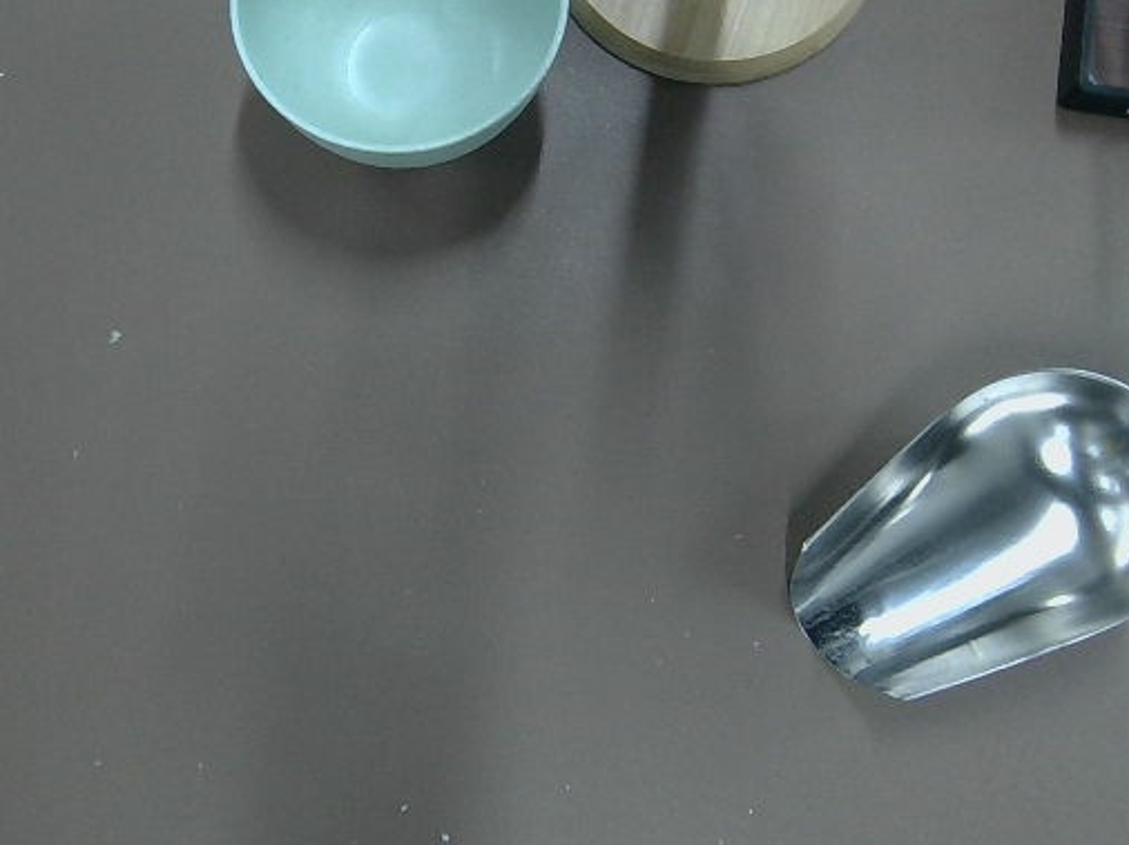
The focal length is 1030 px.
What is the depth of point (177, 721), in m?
0.41
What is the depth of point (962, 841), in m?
0.39
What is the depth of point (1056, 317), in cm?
43.3
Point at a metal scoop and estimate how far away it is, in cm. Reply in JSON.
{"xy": [1016, 533], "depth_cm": 39.2}
